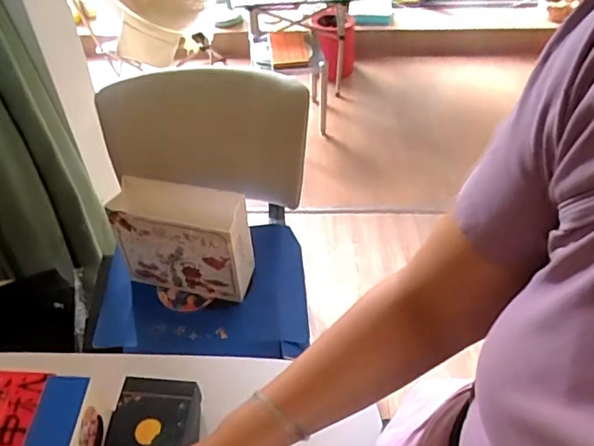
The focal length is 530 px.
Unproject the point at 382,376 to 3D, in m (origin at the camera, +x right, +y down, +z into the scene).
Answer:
(0.071, 0.129, 0.448)

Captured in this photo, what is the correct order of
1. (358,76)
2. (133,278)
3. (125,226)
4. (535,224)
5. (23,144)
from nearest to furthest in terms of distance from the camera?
(535,224)
(125,226)
(133,278)
(23,144)
(358,76)

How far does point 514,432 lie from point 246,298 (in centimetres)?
85.4

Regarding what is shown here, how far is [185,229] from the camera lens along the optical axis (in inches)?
38.04

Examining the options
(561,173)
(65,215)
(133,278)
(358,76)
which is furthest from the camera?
(358,76)

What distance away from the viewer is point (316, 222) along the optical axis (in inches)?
71.21

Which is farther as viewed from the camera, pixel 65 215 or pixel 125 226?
pixel 65 215

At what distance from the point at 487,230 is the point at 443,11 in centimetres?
236.0

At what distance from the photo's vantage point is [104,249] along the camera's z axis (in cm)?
170.1

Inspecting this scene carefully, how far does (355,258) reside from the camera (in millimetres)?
1767

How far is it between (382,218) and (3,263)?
46.98 inches

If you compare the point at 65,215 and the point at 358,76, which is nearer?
the point at 65,215

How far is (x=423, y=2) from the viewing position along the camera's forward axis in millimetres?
2431

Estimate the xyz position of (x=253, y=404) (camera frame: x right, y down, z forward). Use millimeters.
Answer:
(-38, 159, 462)

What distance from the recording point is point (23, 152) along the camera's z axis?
1370mm

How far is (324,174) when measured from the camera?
2007 millimetres

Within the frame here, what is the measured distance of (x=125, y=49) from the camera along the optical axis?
2250 millimetres

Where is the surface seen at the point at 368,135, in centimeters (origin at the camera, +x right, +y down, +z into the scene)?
(27.8, -34.2, 207.7)

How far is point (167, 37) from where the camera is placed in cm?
217.7

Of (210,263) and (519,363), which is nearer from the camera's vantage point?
(519,363)

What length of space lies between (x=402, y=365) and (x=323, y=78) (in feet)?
5.977

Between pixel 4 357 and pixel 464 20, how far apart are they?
7.660 ft

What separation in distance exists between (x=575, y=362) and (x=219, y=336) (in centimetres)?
84.2
